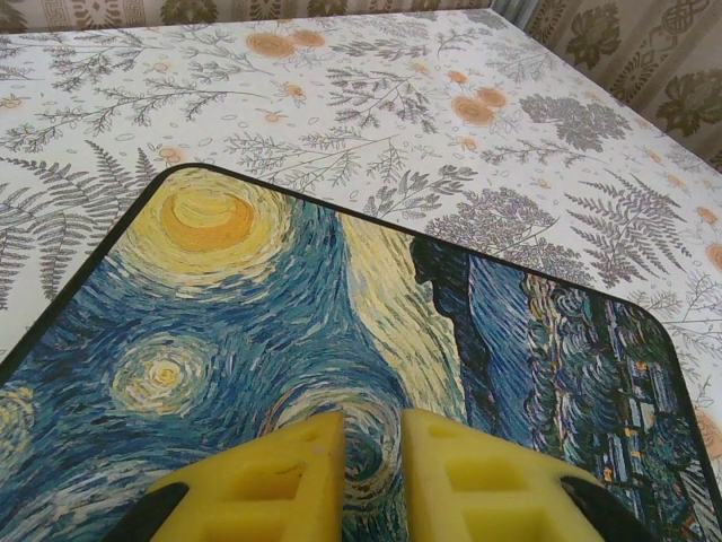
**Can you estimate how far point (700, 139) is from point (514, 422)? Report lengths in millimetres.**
534 mm

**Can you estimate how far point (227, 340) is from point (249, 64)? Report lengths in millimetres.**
302 mm

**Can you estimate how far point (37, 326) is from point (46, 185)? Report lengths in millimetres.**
167 mm

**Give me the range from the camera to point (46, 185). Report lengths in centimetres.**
22.6 cm

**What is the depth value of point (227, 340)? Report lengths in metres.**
0.107 m

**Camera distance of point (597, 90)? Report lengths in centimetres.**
48.3 cm

